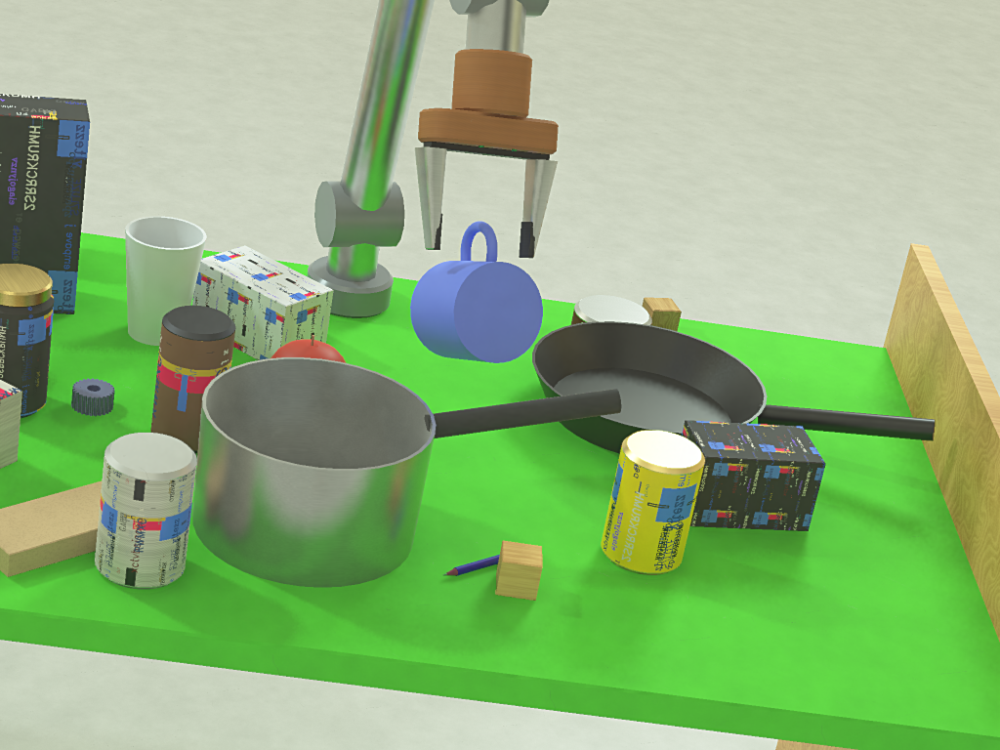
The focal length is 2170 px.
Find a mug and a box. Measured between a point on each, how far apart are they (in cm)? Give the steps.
Mug: at (477, 306), depth ≈ 193.6 cm
Box: at (755, 476), depth ≈ 199.7 cm
Gap in the image plane ≈ 29.9 cm
Depth gap = 199.7 − 193.6 = 6.1 cm
Straight-line distance = √(gap in the image plane² + depth gap²) = √(29.9² + 6.1²) = 30.5 cm
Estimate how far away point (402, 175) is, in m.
4.561
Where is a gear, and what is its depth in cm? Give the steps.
Position in the image: (93, 396)
Edges: (72, 397), (113, 397)
Apparent size = 113 − 72 = 41 px
True size ≈ 3.7 cm
Depth = focal length × true size ÷ apparent size = 2170 × 3.7 ÷ 41 = 195.8 cm
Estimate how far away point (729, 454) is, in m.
1.989
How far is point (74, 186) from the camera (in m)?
2.129
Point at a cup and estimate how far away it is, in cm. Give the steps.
Position in the image: (159, 271)
Edges: (127, 280), (195, 280)
Apparent size = 195 − 127 = 68 px
True size ≈ 6.7 cm
Depth = focal length × true size ÷ apparent size = 2170 × 6.7 ÷ 68 = 213.8 cm
